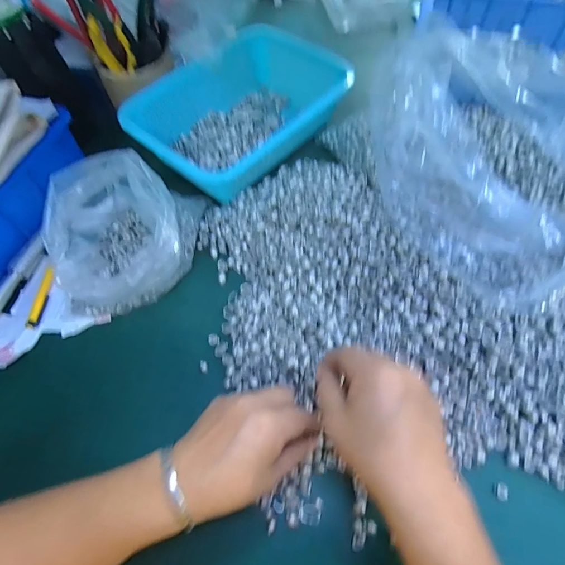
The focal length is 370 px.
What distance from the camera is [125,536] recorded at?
24.4 centimetres

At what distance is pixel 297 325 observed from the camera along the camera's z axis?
35.9cm

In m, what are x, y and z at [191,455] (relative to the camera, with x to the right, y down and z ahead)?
(-0.063, 0.120, 0.260)

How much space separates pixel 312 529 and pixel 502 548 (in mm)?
145

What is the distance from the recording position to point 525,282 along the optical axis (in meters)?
0.356

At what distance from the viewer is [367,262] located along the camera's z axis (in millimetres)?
375

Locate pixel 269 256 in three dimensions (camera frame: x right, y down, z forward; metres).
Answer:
(-0.014, -0.028, 0.406)

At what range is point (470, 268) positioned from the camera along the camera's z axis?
14.35 inches

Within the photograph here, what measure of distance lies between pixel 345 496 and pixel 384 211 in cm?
27.3

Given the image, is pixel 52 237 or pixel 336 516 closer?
pixel 336 516

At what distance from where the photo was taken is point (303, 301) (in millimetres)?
380

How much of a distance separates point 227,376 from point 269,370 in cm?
4.1

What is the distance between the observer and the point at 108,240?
0.425 meters

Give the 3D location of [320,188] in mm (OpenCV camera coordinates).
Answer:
(43, -107, 427)

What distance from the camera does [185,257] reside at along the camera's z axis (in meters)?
0.421

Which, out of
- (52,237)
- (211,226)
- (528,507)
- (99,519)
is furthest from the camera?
(211,226)

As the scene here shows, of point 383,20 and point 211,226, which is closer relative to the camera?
point 211,226

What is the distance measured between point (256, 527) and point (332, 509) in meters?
0.062

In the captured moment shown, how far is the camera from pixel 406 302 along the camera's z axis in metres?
0.354

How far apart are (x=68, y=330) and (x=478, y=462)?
1.350ft

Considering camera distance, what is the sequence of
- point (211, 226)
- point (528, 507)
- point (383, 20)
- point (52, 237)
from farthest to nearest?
point (383, 20), point (211, 226), point (52, 237), point (528, 507)

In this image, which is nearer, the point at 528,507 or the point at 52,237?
the point at 528,507

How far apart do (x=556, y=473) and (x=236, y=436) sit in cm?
26.4
